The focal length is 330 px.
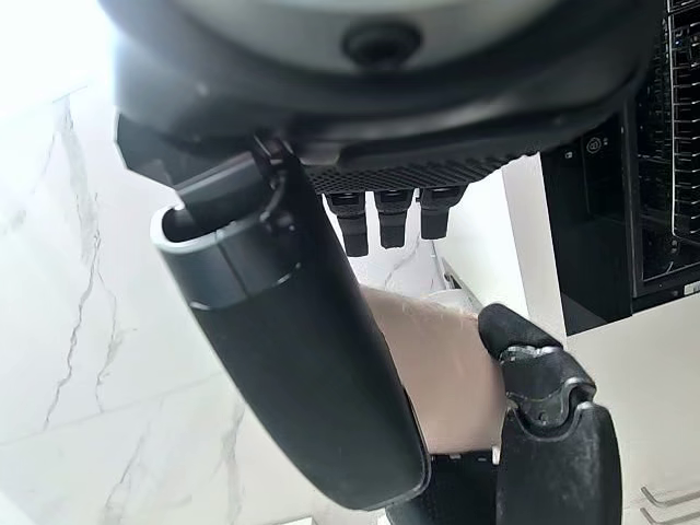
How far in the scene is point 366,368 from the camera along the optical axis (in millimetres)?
68

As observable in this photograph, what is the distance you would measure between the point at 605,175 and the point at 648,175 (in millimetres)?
52

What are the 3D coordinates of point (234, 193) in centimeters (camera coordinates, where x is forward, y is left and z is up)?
(5.7, 2.0, 1.4)

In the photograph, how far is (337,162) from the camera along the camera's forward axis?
0.207 ft

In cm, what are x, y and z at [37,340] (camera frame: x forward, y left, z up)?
(72.0, 69.0, -14.9)

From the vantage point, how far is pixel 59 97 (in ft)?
2.037

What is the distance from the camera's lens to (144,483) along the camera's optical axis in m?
0.802

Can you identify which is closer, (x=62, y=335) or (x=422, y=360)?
(x=422, y=360)

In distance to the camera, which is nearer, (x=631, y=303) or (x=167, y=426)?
(x=631, y=303)

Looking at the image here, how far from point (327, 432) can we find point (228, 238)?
45mm

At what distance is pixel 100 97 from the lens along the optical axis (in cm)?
61.9

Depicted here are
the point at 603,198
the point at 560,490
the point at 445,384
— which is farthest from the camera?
the point at 603,198

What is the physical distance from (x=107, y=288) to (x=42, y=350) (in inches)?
8.81

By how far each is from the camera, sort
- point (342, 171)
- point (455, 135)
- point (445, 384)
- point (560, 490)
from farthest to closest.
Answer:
point (445, 384)
point (560, 490)
point (342, 171)
point (455, 135)

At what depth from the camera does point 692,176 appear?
36.7 centimetres

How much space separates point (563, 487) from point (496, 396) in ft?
0.150

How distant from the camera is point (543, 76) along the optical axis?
4.6cm

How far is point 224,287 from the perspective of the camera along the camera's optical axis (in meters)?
0.056

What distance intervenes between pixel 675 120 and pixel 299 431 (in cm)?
49.6

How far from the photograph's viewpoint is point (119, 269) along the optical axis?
686 millimetres

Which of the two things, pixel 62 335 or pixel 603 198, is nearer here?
pixel 603 198

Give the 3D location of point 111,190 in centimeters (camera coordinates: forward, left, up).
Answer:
(65.7, 47.8, 16.6)

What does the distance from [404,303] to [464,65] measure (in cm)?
12.4
